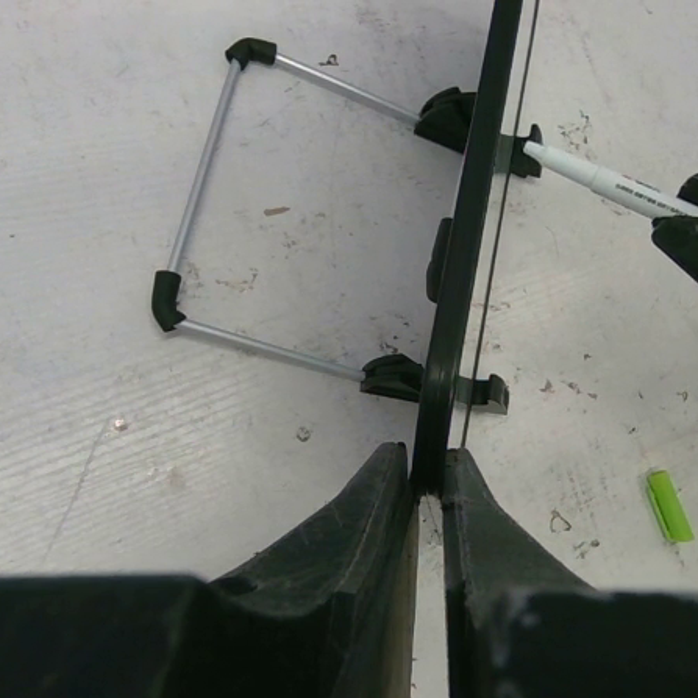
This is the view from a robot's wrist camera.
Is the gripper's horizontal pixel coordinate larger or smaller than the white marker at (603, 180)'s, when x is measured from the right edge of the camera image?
larger

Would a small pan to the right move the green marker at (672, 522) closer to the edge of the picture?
no

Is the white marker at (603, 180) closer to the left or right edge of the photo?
right

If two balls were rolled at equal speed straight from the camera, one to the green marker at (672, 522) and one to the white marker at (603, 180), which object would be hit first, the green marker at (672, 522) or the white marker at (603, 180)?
the white marker

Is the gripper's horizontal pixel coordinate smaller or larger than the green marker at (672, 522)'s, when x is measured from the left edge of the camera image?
smaller

